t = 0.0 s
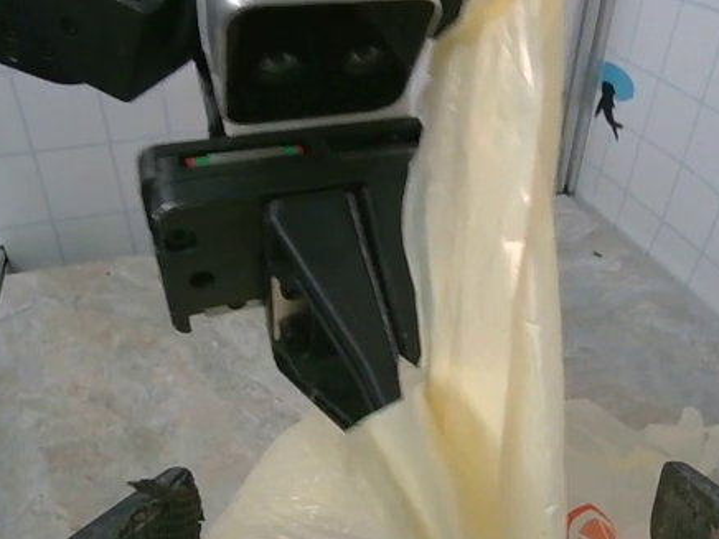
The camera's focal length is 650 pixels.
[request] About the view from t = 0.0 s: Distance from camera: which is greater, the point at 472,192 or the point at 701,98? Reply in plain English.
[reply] The point at 701,98 is more distant.
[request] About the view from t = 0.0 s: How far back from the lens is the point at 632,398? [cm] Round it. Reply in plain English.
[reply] Its depth is about 57 cm.
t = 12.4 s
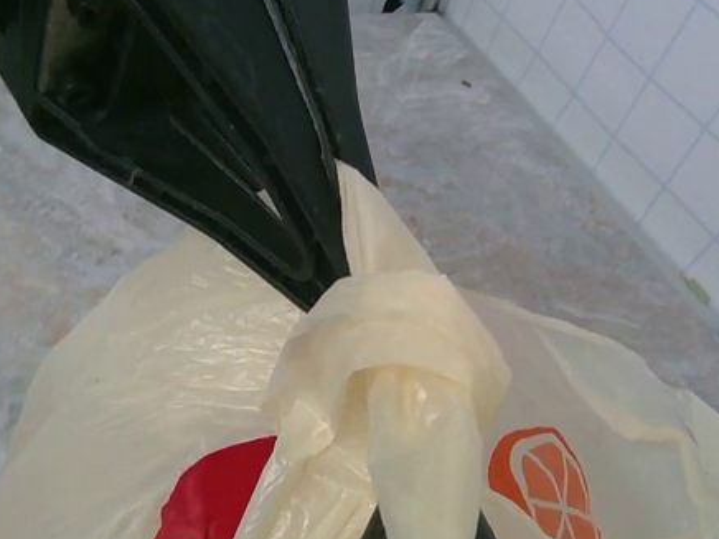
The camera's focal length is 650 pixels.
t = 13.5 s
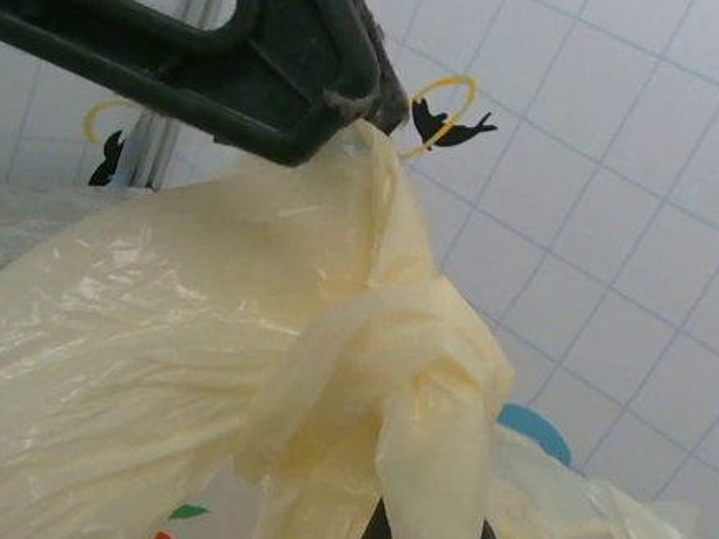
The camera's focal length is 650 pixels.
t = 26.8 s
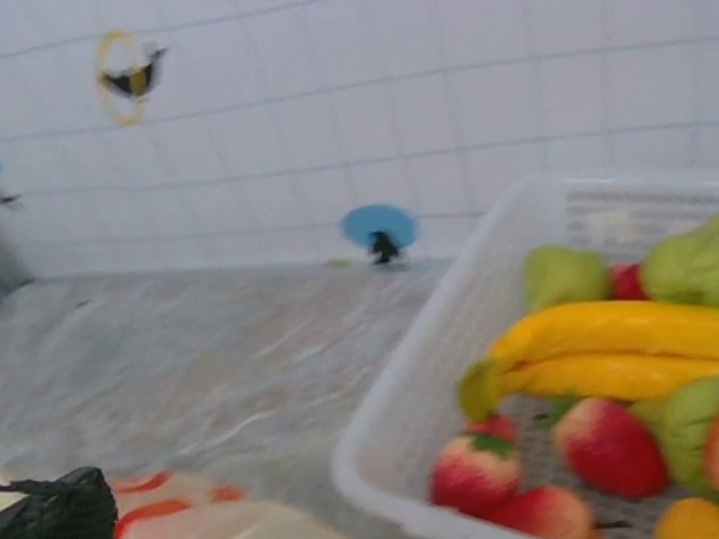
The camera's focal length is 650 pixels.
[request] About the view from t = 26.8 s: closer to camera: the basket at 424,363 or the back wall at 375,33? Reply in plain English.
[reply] Pretty sure it's the basket.
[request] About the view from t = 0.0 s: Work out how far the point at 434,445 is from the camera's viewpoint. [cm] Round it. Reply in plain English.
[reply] 13 cm or so.
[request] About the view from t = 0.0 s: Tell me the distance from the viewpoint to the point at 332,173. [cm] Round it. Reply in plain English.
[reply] Around 16 cm.
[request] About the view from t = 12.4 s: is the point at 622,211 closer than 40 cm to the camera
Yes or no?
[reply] No.
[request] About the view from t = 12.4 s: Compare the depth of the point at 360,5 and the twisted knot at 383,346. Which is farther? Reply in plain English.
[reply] Looks like the point at 360,5.
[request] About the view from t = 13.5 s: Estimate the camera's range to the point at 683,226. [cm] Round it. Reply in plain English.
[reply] The depth is 49 cm.
